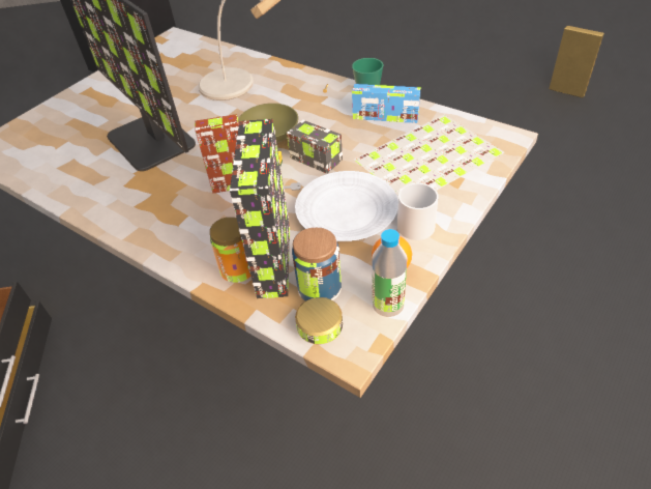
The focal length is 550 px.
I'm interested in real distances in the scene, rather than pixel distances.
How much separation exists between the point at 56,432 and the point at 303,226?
112.9 cm

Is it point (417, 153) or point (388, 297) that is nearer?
point (388, 297)

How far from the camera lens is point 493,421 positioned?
5.365 feet

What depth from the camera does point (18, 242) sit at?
2.294m

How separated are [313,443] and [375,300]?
0.790 m

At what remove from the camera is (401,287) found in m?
0.970

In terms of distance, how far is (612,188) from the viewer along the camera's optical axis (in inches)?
90.08

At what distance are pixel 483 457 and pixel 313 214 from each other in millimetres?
891

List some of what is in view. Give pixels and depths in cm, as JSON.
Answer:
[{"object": "plate", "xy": [347, 204], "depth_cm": 123.3}, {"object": "bottle", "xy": [389, 276], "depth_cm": 93.7}, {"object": "can", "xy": [319, 320], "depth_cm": 98.3}]

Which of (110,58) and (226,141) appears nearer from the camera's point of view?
(226,141)

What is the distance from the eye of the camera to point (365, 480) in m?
1.542

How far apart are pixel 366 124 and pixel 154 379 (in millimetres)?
1069

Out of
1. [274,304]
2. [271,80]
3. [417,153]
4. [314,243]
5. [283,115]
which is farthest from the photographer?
[271,80]

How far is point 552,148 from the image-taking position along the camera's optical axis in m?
2.490

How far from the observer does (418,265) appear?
3.616 ft

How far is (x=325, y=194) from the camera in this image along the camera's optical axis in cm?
125.8

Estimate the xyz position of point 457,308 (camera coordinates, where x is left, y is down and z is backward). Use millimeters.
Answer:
(-460, 221, -1923)

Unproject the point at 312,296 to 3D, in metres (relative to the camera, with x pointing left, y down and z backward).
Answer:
(0.025, 0.097, -1.030)
